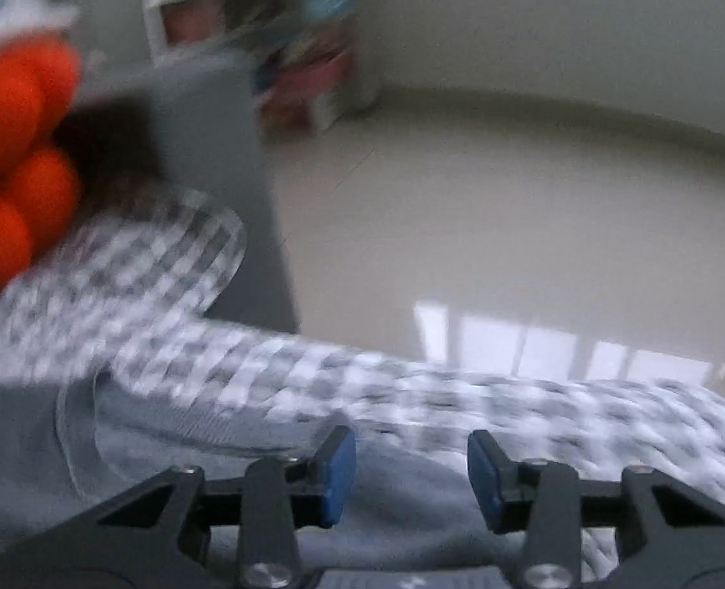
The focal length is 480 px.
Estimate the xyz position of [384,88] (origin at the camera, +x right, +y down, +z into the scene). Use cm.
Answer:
(7.7, -86.7, 187.6)

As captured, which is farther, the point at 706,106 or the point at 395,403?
the point at 706,106

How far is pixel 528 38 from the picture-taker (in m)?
1.538

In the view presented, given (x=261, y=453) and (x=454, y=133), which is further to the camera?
(x=454, y=133)

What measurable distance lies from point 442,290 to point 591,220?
488 millimetres

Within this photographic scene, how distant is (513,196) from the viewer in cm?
124.4

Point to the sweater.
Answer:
(8, 475)

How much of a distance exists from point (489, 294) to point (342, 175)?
0.695 m

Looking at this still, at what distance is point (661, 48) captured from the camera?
4.369 ft

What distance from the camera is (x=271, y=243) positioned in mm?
713

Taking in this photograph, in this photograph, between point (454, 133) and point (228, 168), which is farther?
point (454, 133)

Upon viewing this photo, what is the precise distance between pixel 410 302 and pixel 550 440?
742mm

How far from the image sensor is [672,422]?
8.75 inches

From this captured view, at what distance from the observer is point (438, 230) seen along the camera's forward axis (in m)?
1.149

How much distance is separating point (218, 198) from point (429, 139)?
1.171 m

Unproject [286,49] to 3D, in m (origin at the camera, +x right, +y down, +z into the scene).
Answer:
(-0.299, -0.908, 1.596)

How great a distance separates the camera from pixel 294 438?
23.5 cm

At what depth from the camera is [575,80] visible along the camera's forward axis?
5.117 ft
